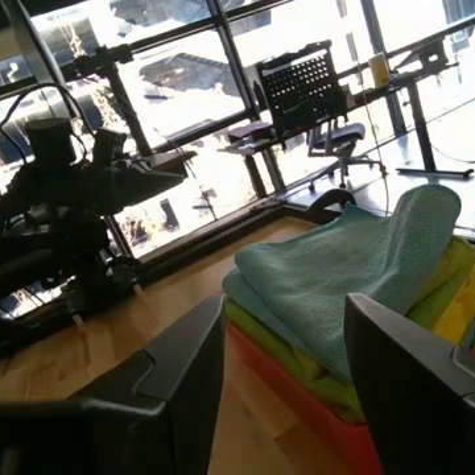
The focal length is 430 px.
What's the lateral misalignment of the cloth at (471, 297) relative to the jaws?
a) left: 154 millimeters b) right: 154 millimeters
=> b) right: 154 millimeters
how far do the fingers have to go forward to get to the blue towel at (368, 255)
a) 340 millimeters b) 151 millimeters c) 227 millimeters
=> c) 227 millimeters
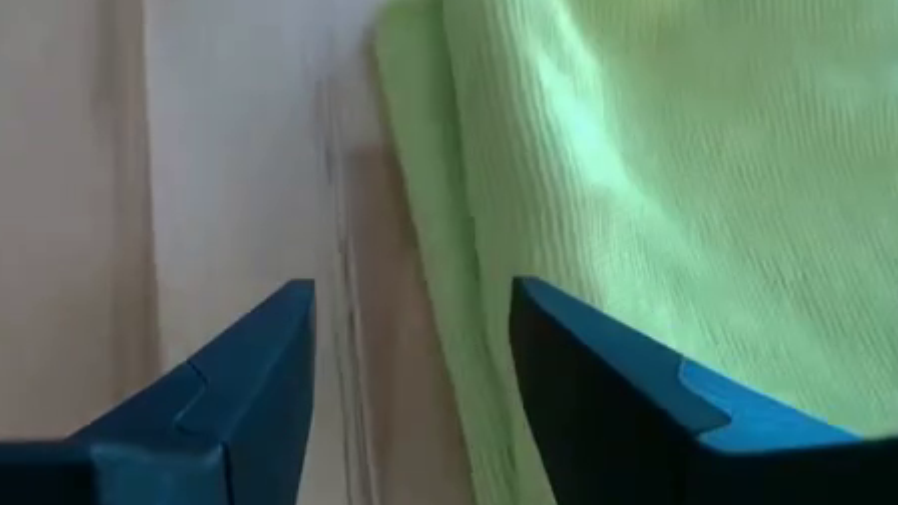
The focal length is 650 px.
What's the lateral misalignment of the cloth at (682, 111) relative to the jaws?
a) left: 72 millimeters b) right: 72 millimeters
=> b) right: 72 millimeters
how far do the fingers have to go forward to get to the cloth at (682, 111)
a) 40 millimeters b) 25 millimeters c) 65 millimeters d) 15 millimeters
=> c) 65 millimeters
